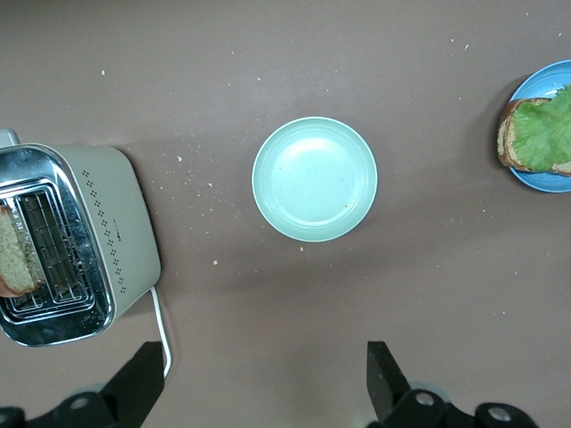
Q: Give me the depth of the surface at [355, 112]. A rough figure will do. Reply in plain English.
A: That's 55 cm.
Q: ok so the surface at [360, 31] and the surface at [2, 287], which one is further away from the camera in this shot
Reply in plain English.
A: That would be the surface at [360, 31].
Q: What depth does the camera see the surface at [43, 119] at? A rough figure will do. Reply in plain English.
A: Maybe 56 cm.
